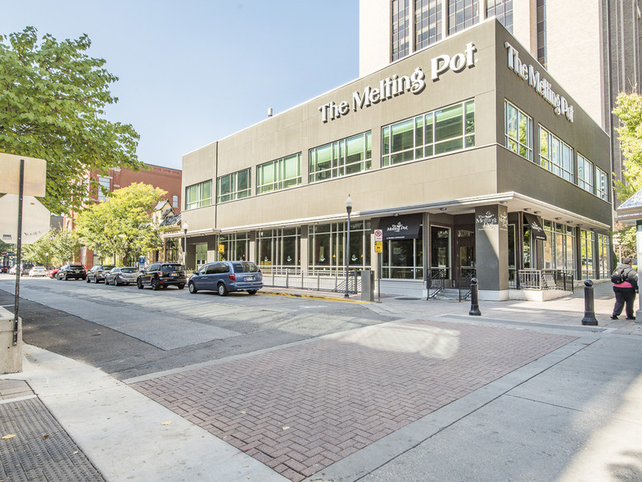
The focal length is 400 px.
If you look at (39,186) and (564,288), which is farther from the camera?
(564,288)

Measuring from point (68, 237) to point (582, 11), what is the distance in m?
67.1

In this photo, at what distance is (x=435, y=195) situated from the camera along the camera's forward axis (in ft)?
61.3

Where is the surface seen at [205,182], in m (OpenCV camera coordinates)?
(-10.28, -5.20, 36.26)

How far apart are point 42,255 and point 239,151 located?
161ft

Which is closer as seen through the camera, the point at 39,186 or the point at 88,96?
the point at 39,186

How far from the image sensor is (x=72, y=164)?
10.7 m

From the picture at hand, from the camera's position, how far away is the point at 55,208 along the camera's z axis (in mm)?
11843

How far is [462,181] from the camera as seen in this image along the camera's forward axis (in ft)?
58.3

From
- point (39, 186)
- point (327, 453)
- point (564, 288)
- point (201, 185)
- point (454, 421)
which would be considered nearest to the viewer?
point (327, 453)

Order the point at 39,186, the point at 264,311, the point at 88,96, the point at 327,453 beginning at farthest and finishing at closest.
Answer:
the point at 264,311
the point at 88,96
the point at 39,186
the point at 327,453

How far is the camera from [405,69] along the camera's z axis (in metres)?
20.6

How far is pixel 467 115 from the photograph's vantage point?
709 inches

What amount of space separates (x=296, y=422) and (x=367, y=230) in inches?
743

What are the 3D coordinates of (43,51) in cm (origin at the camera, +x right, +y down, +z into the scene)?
(-624, -427, 927)

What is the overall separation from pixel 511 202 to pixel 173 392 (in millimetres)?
15577

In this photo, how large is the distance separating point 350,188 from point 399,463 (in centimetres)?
2016

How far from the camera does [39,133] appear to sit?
9.68m

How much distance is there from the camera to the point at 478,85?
17.5m

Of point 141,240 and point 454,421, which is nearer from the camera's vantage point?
point 454,421

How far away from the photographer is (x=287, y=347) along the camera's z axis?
798 cm

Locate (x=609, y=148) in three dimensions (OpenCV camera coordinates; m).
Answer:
(22.72, -7.24, 31.31)

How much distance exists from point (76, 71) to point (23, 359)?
21.8 feet
